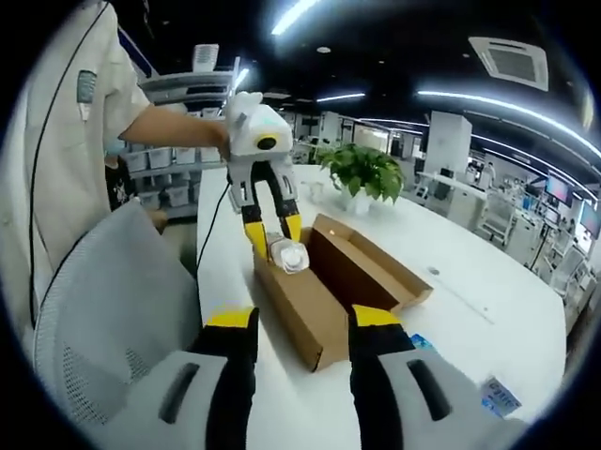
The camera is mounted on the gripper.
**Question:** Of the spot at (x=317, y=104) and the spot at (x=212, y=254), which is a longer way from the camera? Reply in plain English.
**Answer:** Measured from the camera, the farther of the spot at (x=317, y=104) and the spot at (x=212, y=254) is the spot at (x=317, y=104).

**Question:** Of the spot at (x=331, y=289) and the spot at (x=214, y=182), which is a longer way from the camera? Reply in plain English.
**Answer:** Measured from the camera, the farther of the spot at (x=331, y=289) and the spot at (x=214, y=182) is the spot at (x=214, y=182).

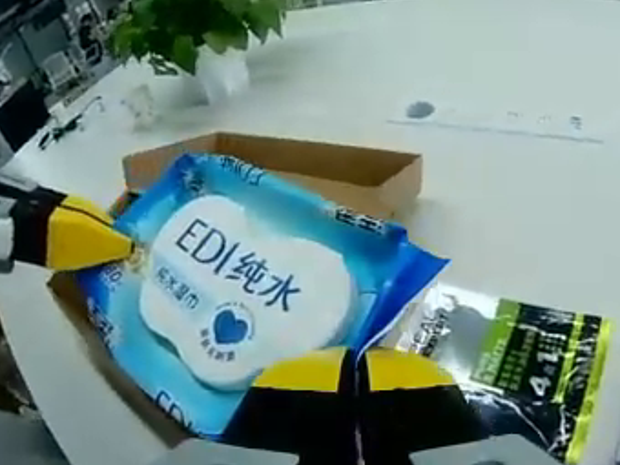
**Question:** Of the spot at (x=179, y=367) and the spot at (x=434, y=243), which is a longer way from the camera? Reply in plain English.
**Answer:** Measured from the camera, the farther of the spot at (x=179, y=367) and the spot at (x=434, y=243) is the spot at (x=434, y=243).

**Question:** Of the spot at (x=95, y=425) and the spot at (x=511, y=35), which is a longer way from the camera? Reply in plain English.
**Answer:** Measured from the camera, the farther of the spot at (x=95, y=425) and the spot at (x=511, y=35) is the spot at (x=511, y=35).

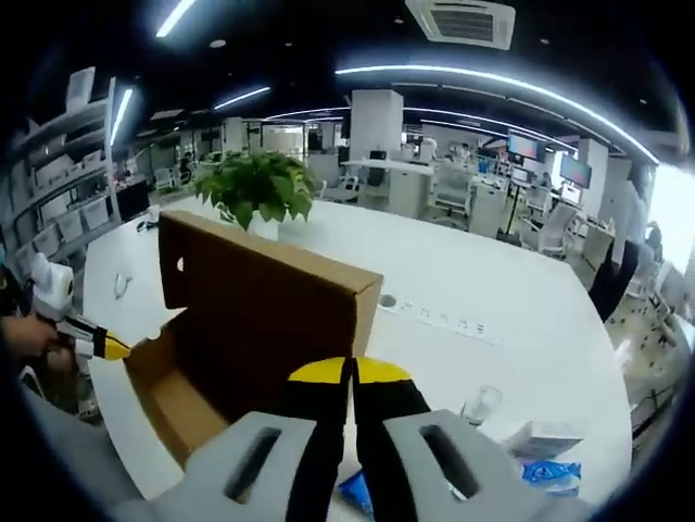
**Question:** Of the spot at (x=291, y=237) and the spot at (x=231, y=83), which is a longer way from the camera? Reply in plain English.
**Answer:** Measured from the camera, the farther of the spot at (x=291, y=237) and the spot at (x=231, y=83) is the spot at (x=231, y=83).

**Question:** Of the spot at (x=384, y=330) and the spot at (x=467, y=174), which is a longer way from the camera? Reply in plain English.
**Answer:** Measured from the camera, the farther of the spot at (x=384, y=330) and the spot at (x=467, y=174) is the spot at (x=467, y=174).

